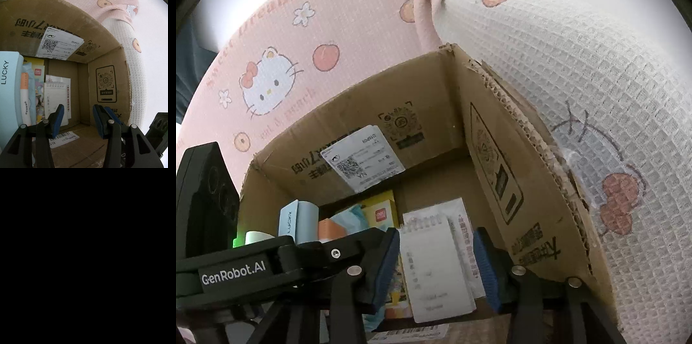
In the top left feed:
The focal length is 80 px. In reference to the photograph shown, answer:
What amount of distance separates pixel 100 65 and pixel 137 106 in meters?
0.172

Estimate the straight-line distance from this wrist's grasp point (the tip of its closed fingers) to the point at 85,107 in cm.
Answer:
14.0

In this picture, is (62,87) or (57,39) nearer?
(57,39)

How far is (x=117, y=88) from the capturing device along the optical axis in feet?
0.604

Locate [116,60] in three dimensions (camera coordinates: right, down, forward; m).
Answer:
(0.084, -0.060, 0.185)

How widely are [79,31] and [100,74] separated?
0.135 metres

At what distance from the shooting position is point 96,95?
0.228 metres

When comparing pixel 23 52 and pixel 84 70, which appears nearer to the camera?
pixel 23 52

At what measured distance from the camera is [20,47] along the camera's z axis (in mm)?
102

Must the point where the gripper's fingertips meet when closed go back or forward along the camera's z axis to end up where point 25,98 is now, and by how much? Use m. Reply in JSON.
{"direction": "back", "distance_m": 0.041}

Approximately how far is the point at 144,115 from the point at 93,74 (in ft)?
0.765

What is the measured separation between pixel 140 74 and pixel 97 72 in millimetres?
136

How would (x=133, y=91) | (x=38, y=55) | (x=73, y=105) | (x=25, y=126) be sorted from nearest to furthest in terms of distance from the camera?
(x=25, y=126)
(x=38, y=55)
(x=133, y=91)
(x=73, y=105)

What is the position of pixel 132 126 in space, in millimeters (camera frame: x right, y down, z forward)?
(57, 48, 69)

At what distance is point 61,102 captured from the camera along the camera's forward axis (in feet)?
0.736

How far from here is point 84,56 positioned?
20.6cm

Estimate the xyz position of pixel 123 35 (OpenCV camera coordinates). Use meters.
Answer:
(0.135, -0.165, 0.212)

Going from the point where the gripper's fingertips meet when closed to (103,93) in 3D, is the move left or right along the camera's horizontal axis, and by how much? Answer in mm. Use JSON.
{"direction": "right", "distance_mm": 61}

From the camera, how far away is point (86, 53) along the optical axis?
0.191 m

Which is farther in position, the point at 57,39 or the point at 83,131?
the point at 83,131

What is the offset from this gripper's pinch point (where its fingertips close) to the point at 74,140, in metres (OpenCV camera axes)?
(-0.015, 0.090, 0.016)

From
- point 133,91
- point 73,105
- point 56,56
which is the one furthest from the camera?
point 73,105

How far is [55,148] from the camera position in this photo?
0.109 m

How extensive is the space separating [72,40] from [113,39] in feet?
0.289

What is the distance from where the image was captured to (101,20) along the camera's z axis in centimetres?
25.2

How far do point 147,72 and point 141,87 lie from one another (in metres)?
0.085

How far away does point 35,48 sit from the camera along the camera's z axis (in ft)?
0.404
